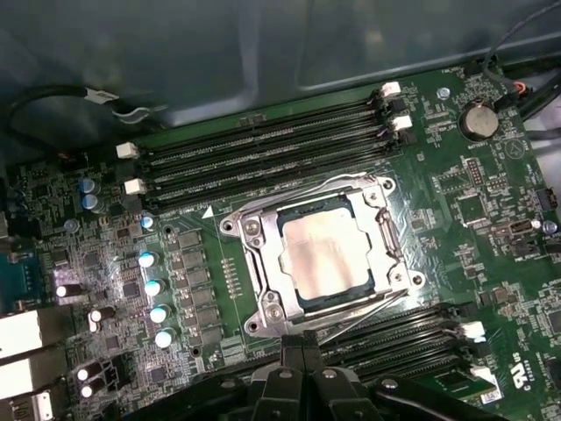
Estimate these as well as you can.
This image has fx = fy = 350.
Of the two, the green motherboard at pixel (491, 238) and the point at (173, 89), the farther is the green motherboard at pixel (491, 238).
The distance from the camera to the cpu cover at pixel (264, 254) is 18.6 cm.
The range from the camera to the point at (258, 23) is 13.8 cm.
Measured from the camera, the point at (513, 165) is 20.8 cm away.
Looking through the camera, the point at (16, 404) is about 15.8 cm away.
